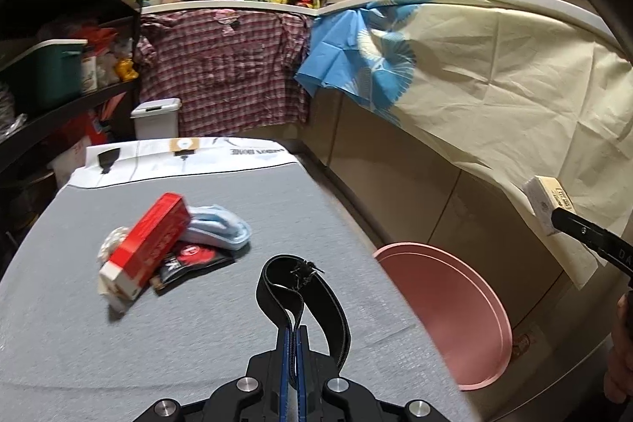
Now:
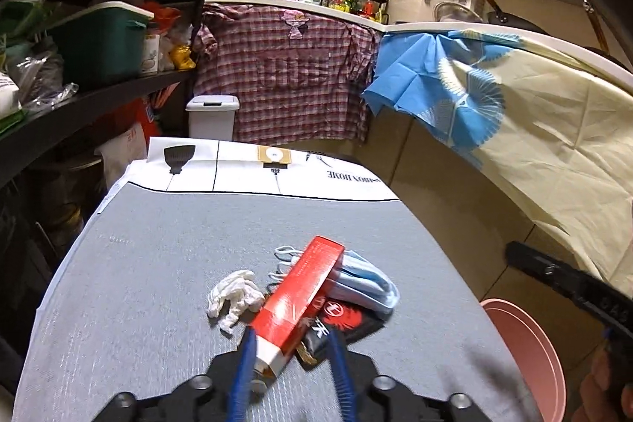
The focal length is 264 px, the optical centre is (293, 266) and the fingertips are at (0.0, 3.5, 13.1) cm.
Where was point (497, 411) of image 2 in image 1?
[367, 342]
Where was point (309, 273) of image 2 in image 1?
[151, 218]
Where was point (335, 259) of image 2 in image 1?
[172, 205]
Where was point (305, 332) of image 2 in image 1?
[158, 266]
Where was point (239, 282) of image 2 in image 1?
[117, 235]
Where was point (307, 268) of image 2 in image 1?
[151, 215]
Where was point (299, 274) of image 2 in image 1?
[146, 220]
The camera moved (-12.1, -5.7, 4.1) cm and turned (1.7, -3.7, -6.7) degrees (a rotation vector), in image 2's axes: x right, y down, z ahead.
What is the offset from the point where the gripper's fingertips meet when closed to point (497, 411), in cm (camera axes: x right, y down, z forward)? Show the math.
Match in image 1: (367, 342)
Lens distortion: too large to triangulate
Depth by eye ≈ 15.8 cm
Right of the camera ≈ 18.7 cm
Down from the camera ≈ 13.3 cm
From the fingertips = (right, down, depth) − fingertips = (18.7, 13.3, 15.8) − (0.0, 3.5, 13.1) = (18.7, 9.8, 2.7) cm
Would closing now pinch that exact spot? no
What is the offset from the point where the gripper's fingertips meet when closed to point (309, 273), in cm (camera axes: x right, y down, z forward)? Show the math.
Match in image 1: (151, 218)
Lens distortion: too large to triangulate
Depth by eye ≈ 18.2 cm
Right of the camera = (x − centre x) × depth / focal length = (309 − 293) × 18.2 / 264 = 1.1 cm
Down from the camera = (y − centre y) × depth / focal length = (273 − 266) × 18.2 / 264 = 0.5 cm
From the fingertips = (right, down, depth) − fingertips = (1.1, 0.5, 18.2) − (0.0, 3.5, 13.1) = (1.1, -3.0, 5.1) cm
Would closing now pinch that exact spot? no
